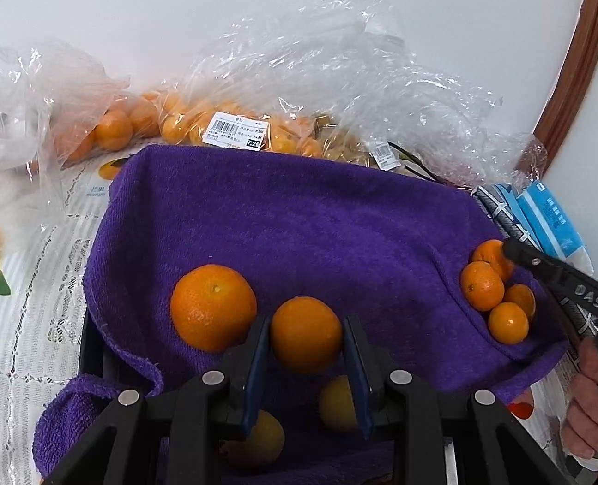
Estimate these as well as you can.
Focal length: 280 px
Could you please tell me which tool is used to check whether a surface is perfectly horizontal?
A spirit level

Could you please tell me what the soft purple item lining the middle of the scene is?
A towel

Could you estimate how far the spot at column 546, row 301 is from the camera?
0.184 m

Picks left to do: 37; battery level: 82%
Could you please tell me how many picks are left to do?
37 picks

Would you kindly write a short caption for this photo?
A black gripper holds a small orange fruit over a purple towel, with bagged fruit behind.

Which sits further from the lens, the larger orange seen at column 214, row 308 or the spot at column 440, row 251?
The spot at column 440, row 251

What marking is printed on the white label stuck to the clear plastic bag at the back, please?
A barcode

